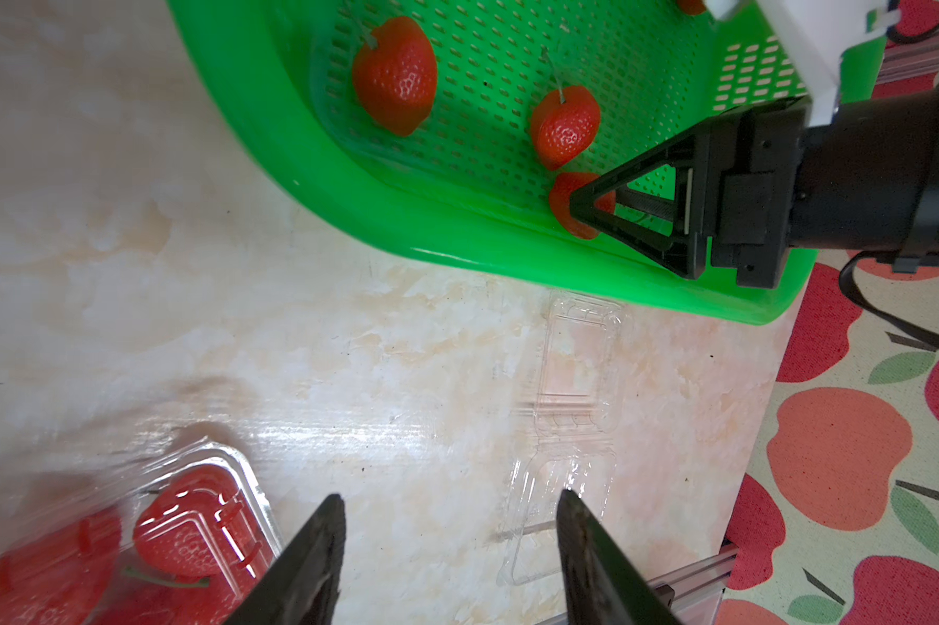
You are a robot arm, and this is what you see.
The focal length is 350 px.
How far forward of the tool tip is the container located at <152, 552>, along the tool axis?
About 2.3 centimeters.

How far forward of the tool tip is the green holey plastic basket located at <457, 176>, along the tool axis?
About 15.5 centimeters.

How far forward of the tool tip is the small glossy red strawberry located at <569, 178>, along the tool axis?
About 17.7 centimeters.

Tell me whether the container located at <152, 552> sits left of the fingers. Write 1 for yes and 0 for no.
1

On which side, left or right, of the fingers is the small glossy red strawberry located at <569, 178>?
Right.

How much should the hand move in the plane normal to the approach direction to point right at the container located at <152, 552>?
Left 11.8 centimeters; down 5.8 centimeters.

